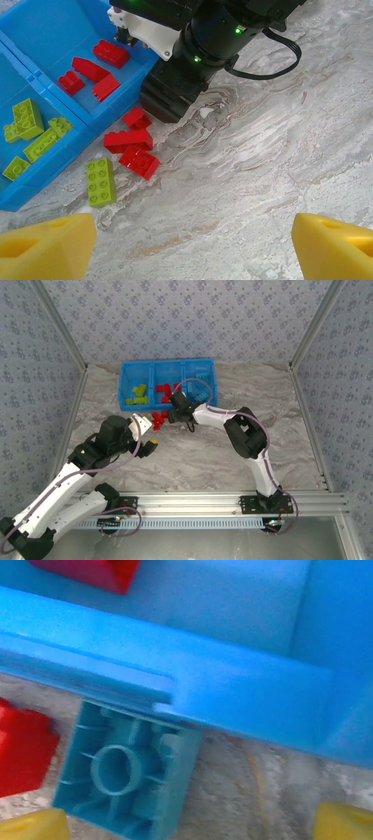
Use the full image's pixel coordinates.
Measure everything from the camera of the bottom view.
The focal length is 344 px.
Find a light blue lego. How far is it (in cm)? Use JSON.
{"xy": [126, 772], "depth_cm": 10.1}
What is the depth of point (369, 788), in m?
0.108
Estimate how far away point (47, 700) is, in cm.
12.1
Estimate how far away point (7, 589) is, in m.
0.069
